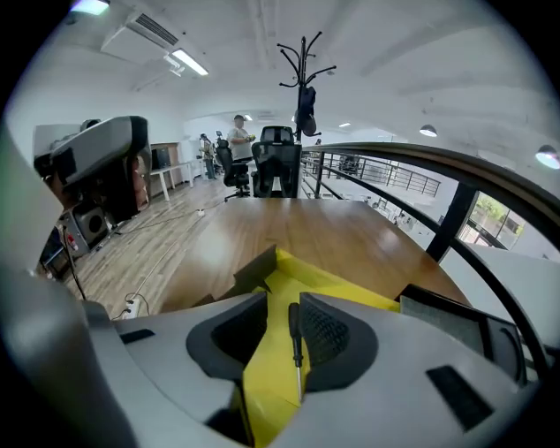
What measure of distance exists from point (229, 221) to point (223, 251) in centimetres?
13.1

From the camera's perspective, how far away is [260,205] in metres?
0.477

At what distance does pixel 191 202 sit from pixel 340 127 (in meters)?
5.494

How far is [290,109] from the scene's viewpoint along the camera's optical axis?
3.566 metres

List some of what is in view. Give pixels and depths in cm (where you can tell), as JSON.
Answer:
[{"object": "screwdriver", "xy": [296, 337]}, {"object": "box", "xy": [326, 285], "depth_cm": 18.0}]

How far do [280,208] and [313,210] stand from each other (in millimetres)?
112

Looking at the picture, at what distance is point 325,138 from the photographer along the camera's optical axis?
178.50 inches

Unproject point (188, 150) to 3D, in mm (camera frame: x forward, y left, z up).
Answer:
(3941, 3244, 2627)

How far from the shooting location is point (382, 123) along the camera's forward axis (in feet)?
12.112

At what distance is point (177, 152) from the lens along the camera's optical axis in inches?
144.80

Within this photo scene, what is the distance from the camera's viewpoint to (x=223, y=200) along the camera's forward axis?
2.782 meters

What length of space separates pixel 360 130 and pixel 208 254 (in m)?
6.384

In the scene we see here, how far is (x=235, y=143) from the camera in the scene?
205.9 centimetres

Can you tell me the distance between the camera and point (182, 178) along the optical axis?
3.877 meters

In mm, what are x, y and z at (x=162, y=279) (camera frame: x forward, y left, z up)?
(1003, 1138, -529)

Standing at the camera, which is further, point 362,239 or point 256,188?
point 256,188

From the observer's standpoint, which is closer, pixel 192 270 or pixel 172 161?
pixel 192 270

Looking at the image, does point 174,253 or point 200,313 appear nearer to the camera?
point 200,313
